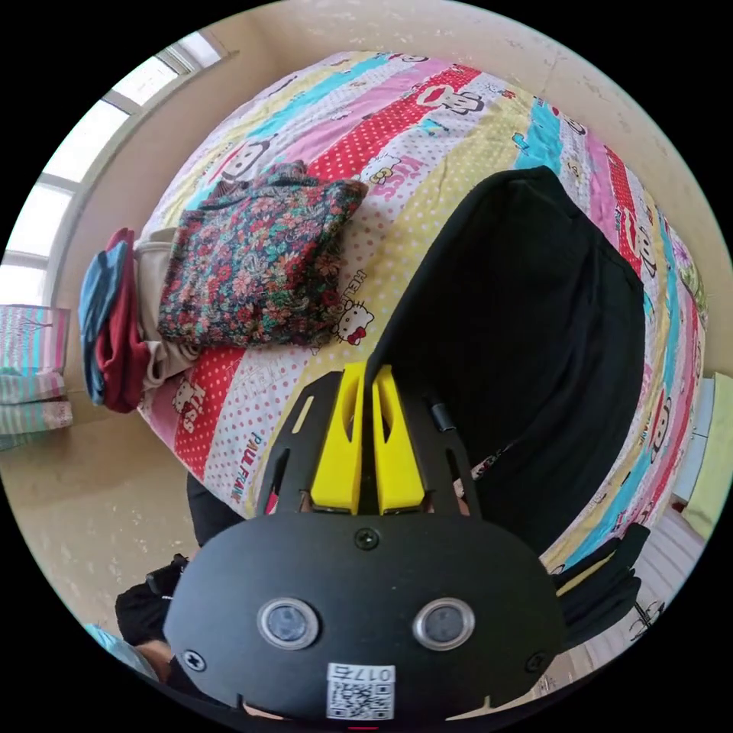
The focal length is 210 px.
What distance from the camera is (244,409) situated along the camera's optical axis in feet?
1.00

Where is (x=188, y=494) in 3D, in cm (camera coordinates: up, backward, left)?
(-30.9, -38.3, 45.4)

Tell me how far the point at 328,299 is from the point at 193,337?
0.23 meters

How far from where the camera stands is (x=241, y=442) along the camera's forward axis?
30.8 centimetres

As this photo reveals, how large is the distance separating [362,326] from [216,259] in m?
0.24

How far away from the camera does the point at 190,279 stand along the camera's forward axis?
0.838 feet

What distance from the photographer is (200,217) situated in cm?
25.9

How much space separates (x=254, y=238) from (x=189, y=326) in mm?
167

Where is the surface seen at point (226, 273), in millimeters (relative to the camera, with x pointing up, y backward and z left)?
(132, -232, 186)

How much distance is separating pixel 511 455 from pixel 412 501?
0.29 meters

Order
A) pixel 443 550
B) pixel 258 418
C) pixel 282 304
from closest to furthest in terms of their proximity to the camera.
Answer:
pixel 443 550, pixel 282 304, pixel 258 418

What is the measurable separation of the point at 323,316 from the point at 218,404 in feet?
0.80

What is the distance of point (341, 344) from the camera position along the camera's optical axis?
270mm

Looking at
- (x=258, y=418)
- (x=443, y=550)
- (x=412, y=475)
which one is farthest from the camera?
(x=258, y=418)

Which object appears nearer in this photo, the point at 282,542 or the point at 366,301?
the point at 282,542

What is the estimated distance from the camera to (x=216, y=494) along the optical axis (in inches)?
12.78

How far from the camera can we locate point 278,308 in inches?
8.99

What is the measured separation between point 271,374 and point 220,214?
0.963 feet

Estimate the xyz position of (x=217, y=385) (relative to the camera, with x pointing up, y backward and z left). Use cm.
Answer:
(-2.1, -31.4, 25.2)

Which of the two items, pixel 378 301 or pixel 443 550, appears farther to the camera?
pixel 378 301

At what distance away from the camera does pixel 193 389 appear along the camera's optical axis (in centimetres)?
32.7

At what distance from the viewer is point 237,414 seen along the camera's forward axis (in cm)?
30.8

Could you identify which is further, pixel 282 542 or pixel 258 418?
pixel 258 418
